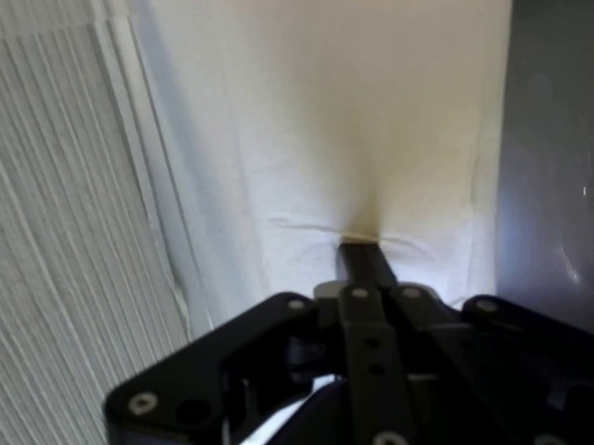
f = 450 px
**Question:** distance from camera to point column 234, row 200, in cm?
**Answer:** Roughly 16.8 centimeters from the viewpoint.

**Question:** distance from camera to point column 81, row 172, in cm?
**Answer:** Roughly 14.1 centimeters from the viewpoint.

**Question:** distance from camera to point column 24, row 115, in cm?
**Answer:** Roughly 12.1 centimeters from the viewpoint.

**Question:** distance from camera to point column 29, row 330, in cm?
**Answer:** Roughly 12.5 centimeters from the viewpoint.

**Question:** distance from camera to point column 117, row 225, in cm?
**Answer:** Roughly 15.8 centimeters from the viewpoint.

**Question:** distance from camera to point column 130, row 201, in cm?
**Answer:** Roughly 16.3 centimeters from the viewpoint.

